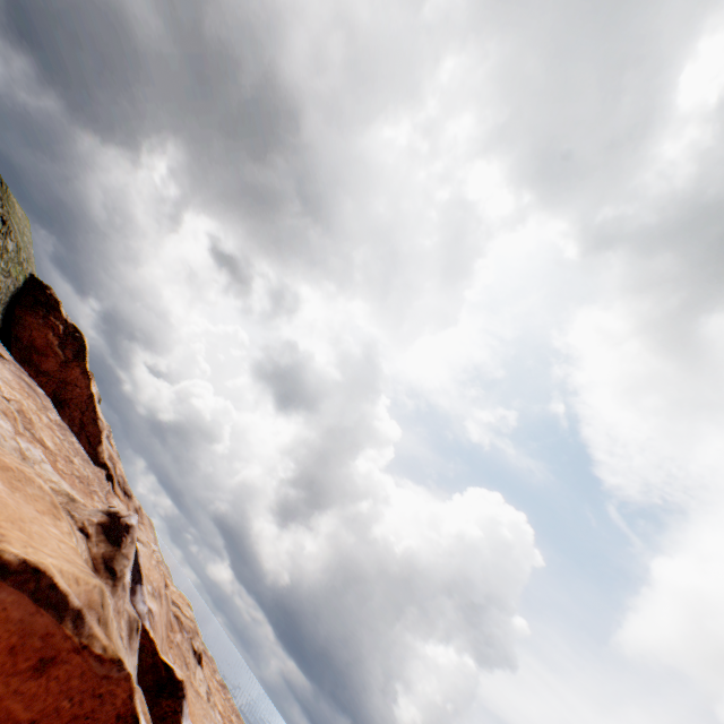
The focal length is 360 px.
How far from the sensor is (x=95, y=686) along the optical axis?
8.35m

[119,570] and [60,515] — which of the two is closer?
[60,515]

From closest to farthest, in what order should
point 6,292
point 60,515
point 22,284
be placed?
1. point 60,515
2. point 6,292
3. point 22,284

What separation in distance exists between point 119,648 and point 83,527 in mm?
15479

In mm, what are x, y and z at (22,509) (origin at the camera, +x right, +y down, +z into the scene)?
(-8833, 3836, 9406)

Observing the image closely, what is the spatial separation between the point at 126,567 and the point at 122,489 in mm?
36055

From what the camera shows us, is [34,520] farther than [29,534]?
Yes

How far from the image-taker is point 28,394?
29.4 meters

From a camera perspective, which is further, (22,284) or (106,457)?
(106,457)

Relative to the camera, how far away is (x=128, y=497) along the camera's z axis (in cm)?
5278

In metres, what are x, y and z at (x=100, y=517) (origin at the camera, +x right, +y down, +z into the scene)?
(-16.21, 9.63, 22.41)

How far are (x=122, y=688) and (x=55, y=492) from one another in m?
17.9

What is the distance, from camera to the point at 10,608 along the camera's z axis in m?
6.85

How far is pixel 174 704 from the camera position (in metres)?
24.6

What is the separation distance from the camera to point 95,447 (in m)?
46.9

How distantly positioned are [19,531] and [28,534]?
0.89 feet

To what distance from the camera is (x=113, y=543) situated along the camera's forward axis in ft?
72.2

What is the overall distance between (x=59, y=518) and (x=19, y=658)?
532 centimetres

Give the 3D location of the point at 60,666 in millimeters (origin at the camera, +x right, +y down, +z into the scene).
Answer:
(-6399, 6471, 7684)

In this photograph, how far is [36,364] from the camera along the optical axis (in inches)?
1662

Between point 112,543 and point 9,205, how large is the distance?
153 feet

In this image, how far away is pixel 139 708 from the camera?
9.62 m

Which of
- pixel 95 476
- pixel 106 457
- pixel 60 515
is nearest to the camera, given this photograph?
pixel 60 515
